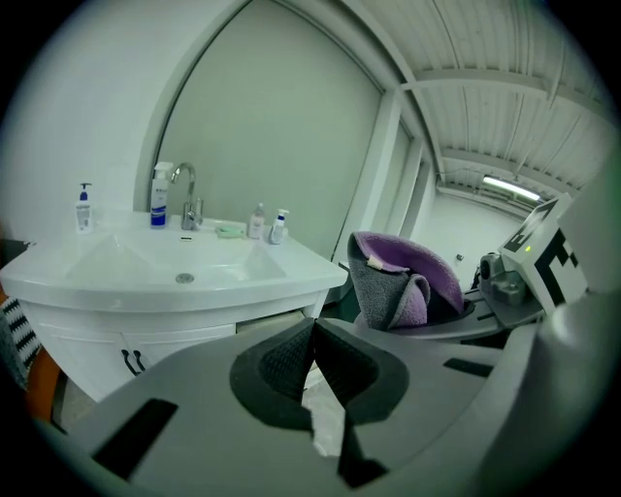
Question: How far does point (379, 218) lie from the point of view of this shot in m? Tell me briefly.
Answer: Roughly 1.92 metres.

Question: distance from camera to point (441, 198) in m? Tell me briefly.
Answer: Point (441, 198) sits about 3.00 metres away.

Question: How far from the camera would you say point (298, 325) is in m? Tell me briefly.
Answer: It's about 0.09 metres away.

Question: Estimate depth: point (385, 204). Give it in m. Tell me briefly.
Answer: I'd say 1.90 metres.

